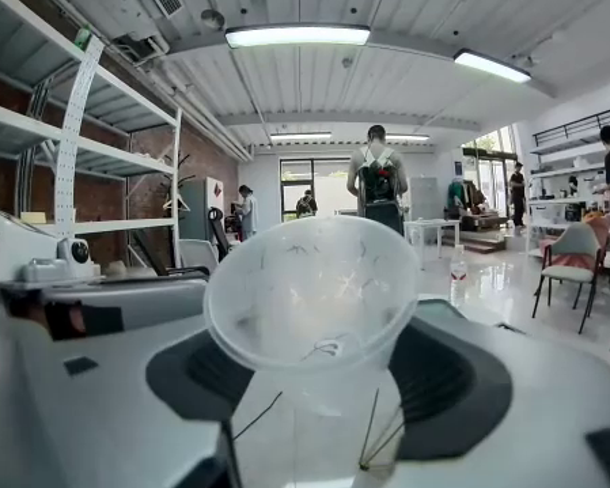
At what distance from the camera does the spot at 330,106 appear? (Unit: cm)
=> about 311.7 cm
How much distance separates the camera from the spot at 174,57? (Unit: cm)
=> about 141.2 cm
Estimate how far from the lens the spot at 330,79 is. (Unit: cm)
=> about 230.3 cm
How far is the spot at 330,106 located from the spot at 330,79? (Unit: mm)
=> about 832 mm
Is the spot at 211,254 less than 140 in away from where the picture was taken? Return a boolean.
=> true
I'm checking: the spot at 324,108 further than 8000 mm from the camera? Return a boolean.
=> false
